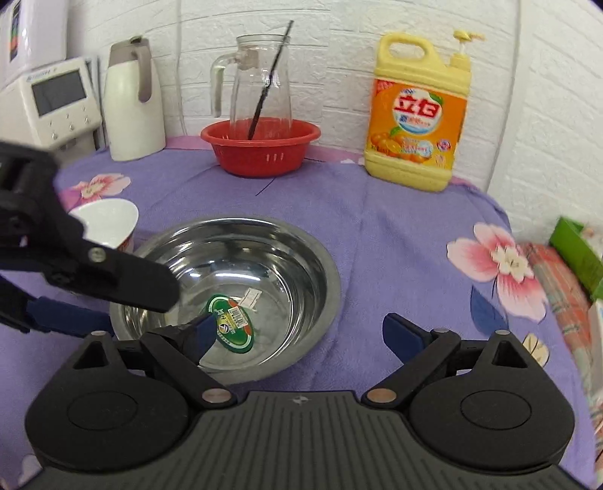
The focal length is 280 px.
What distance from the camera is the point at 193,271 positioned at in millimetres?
208

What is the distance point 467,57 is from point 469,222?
0.245 meters

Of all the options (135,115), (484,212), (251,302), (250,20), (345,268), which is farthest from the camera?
(135,115)

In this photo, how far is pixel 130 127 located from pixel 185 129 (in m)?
0.142

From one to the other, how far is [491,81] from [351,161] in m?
0.317

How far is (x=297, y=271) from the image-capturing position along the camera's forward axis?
197 mm

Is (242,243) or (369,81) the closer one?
(242,243)

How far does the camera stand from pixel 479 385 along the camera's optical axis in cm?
5.2

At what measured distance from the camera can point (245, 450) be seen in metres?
0.040

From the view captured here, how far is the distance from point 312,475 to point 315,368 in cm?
13.8

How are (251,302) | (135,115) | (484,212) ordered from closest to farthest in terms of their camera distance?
(251,302)
(484,212)
(135,115)

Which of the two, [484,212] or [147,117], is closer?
[484,212]

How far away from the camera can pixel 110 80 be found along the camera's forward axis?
388 millimetres

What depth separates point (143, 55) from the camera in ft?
1.156

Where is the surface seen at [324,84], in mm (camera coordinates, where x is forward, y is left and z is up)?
(449, -41, 291)

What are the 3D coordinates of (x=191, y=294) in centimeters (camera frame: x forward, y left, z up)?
(20.4, 8.5, -3.8)

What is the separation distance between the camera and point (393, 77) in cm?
32.7

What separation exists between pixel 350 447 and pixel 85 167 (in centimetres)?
66.6

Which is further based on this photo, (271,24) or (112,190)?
(271,24)

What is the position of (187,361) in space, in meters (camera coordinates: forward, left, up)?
(0.070, 0.032, -0.033)

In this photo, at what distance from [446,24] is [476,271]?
0.419m

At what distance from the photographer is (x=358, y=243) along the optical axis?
0.909 feet

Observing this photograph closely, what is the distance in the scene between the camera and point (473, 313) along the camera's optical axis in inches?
7.79
